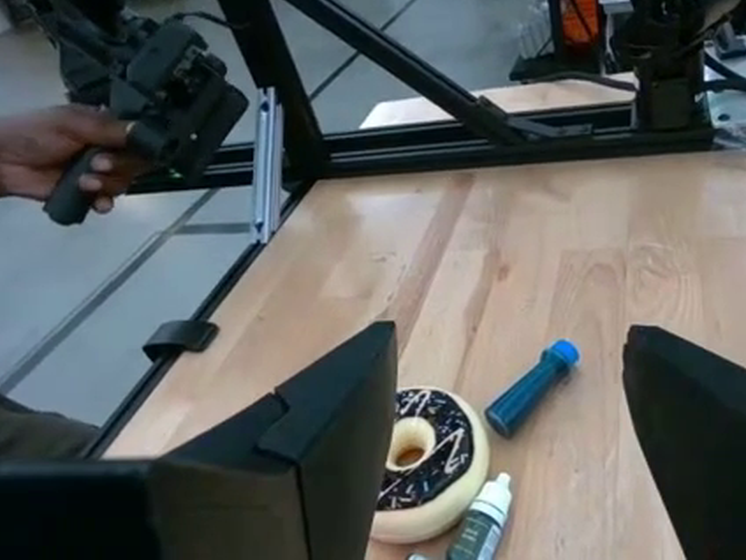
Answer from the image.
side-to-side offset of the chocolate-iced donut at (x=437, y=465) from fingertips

left by 1.8cm

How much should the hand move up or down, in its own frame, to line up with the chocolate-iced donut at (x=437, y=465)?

down by 13.8cm

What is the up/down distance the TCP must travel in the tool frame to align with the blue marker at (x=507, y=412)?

down by 13.3cm

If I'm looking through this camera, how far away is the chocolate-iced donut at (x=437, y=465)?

27.1cm

